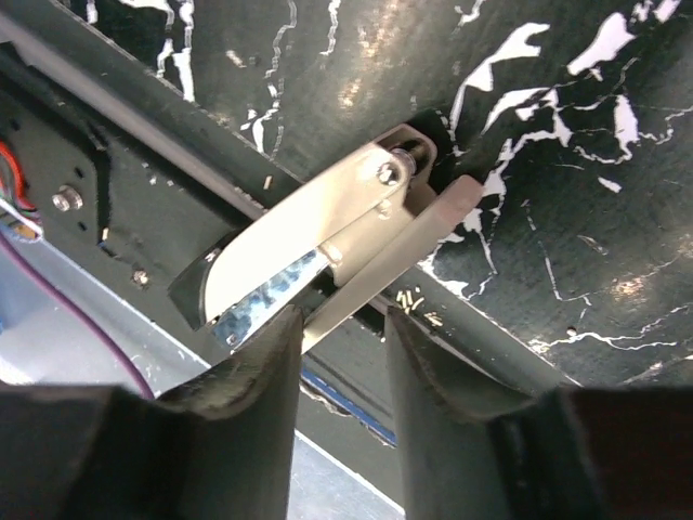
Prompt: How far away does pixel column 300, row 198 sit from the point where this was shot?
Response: About 5.2 inches

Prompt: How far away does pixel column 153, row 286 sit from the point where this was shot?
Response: About 9.7 inches

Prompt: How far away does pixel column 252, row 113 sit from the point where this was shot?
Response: About 6.1 inches

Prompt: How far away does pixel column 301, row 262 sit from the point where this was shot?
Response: About 6.0 inches

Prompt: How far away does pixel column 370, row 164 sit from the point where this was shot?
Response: About 4.5 inches

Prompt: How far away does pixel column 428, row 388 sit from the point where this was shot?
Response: About 3.1 inches

